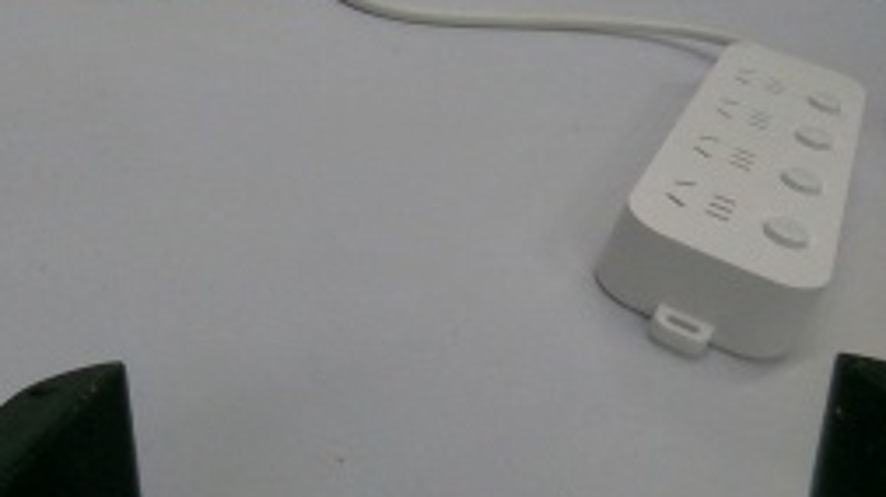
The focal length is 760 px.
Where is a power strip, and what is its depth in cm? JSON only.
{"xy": [723, 246], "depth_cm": 23.7}
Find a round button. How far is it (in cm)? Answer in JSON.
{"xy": [786, 229], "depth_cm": 24.7}
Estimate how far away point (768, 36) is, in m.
0.478
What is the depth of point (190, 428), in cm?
19.5
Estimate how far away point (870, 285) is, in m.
0.293
